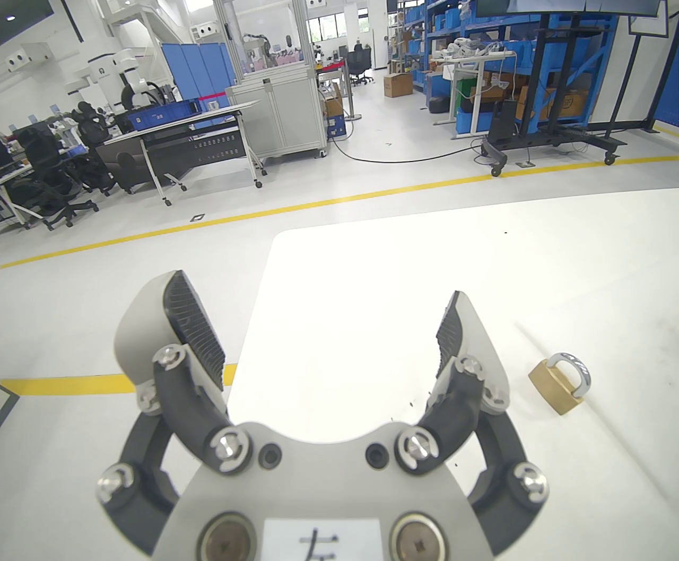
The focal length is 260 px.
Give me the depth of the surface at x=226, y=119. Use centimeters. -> The camera is 239.3 cm from the surface at x=226, y=119.
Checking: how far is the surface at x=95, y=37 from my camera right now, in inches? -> Its depth is about 105.3 in.
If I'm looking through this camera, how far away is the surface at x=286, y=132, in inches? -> The camera is 104.9 in from the surface at x=286, y=132.
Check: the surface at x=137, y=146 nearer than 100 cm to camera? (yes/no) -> no
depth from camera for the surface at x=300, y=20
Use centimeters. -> Somewhere near 223.2 cm.
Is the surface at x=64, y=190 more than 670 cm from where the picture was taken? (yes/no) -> no
